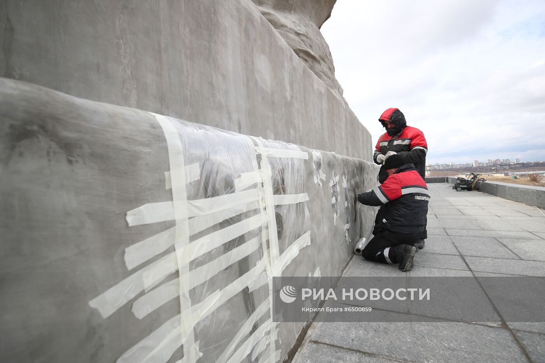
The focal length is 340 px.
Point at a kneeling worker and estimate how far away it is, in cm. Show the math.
Pixel: (398, 214)
Edges: (391, 262), (403, 158)
Apparent span = √((403 − 391)² + (262 − 158)²) = 105 px
Physical span ≈ 108.7 cm
Depth = focal length × physical span ÷ apparent span = 340 × 108.7 ÷ 105 = 352.0 cm
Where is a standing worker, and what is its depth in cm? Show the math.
Pixel: (400, 147)
Edges: (396, 109), (416, 246)
Apparent span = √((416 − 396)² + (246 − 109)²) = 138 px
Physical span ≈ 169.9 cm
Depth = focal length × physical span ÷ apparent span = 340 × 169.9 ÷ 138 = 418.6 cm
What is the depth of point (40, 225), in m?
0.983
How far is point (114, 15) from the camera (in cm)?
159.5
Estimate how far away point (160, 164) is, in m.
1.236
